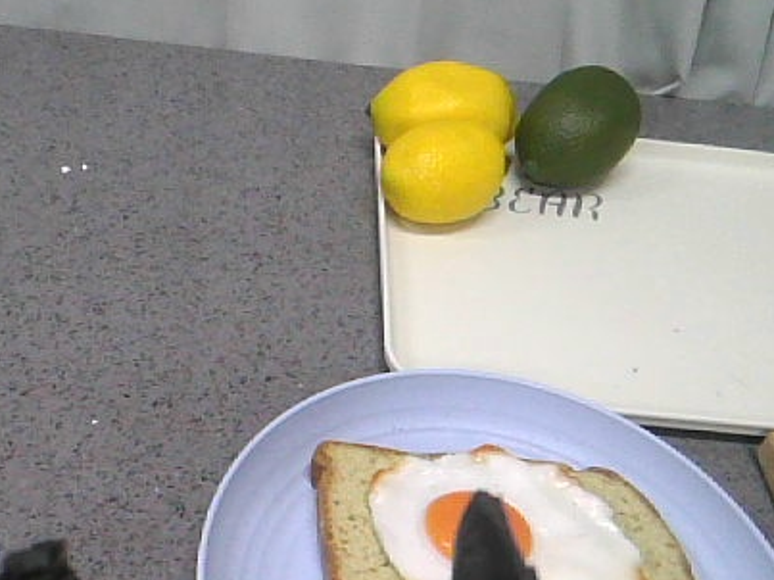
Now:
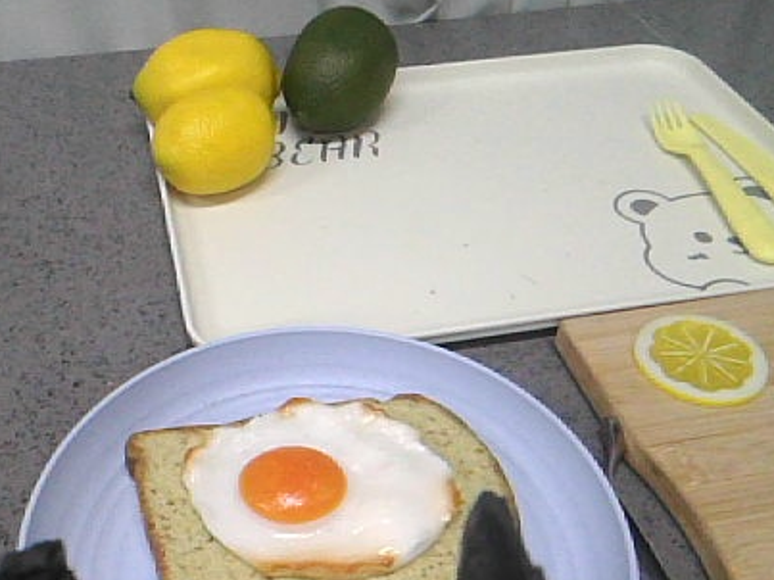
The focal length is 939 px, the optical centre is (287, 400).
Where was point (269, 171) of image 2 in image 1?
[486, 213]
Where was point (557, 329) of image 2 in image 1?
[763, 439]
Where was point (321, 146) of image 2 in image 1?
[541, 199]
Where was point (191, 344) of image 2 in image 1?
[387, 367]
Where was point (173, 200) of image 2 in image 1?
[389, 221]
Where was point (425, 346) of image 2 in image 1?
[627, 424]
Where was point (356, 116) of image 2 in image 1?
[585, 176]
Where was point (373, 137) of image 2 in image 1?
[595, 200]
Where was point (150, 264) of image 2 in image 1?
[355, 277]
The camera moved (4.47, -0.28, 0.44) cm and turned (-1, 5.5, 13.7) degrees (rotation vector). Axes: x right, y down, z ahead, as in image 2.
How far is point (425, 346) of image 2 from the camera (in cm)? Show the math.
Match in image 1: (627, 424)
Lens distortion: small
With the camera's turn undone = (627, 424) rotated by (1, -5.5, -13.7) degrees = (523, 339)
Disparity in x = 523 - 425 = 98 px
Pixels from centre = 523 - 287 = 236 px
Depth = (focal length * move right - pixels from centre * move ahead) / disparity = (939 * 4.47 - 236 * 0.44) / 98 = (4197.33 - 103.84) / 98 = 4093.49 / 98 = 41.8 cm
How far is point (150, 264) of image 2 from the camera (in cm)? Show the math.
Match in image 1: (355, 277)
Lens distortion: small
With the camera's turn undone = (355, 277) rotated by (1, -5.5, -13.7) degrees = (233, 259)
Disparity in x = 233 - 150 = 83 px
Pixels from centre = 233 - 287 = -54 px
Depth = (focal length * move right - pixels from centre * move ahead) / disparity = (939 * 4.47 - (-54) * 0.44) / 83 = (4197.33 - (-23.76)) / 83 = 4221.09 / 83 = 50.9 cm
